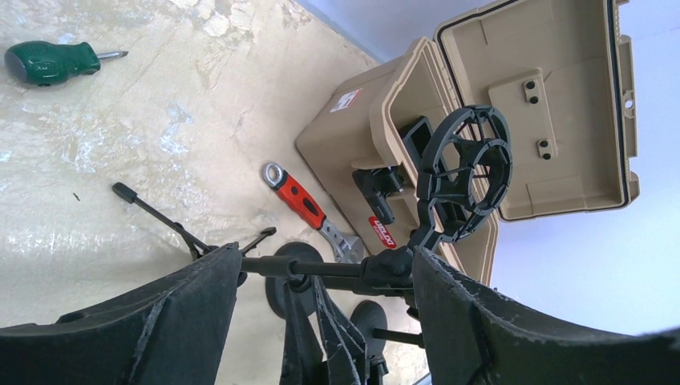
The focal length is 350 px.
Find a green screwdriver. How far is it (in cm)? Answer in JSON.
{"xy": [48, 62], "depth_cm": 27.0}
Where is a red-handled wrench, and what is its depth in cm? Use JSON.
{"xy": [301, 201], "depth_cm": 50.3}
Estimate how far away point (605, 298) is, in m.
0.735
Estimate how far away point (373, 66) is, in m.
0.737
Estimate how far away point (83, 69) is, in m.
0.296
